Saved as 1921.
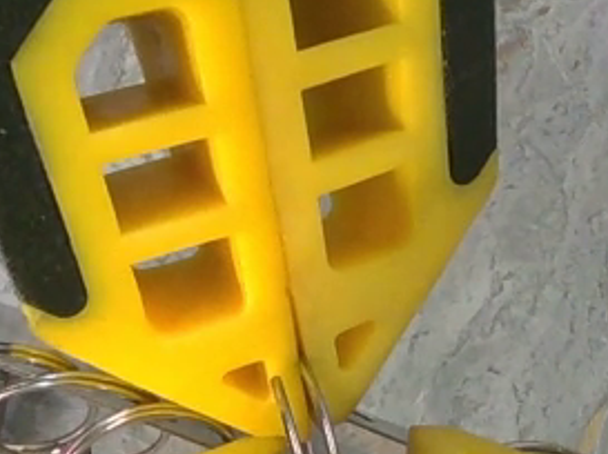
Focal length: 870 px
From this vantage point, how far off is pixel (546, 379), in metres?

0.198 m.

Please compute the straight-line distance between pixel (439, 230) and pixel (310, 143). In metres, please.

0.018 m.

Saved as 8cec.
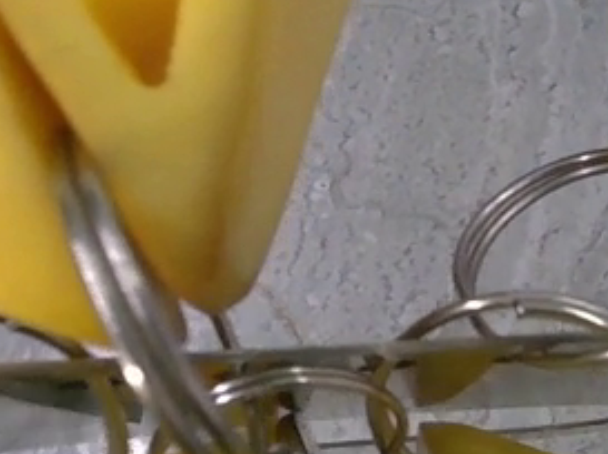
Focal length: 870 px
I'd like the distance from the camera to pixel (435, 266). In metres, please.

0.184 m.

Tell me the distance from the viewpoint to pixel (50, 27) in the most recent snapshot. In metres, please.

0.041 m.

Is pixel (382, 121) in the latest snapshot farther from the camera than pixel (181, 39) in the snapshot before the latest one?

Yes.

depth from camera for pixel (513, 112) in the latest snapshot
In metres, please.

0.195 m.

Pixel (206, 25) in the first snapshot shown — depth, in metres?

0.073 m.

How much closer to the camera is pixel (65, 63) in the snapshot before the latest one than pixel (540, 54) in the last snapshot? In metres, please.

0.130 m.

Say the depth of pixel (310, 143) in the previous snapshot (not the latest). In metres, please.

0.086 m.

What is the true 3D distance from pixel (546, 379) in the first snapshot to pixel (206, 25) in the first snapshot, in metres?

0.149 m.

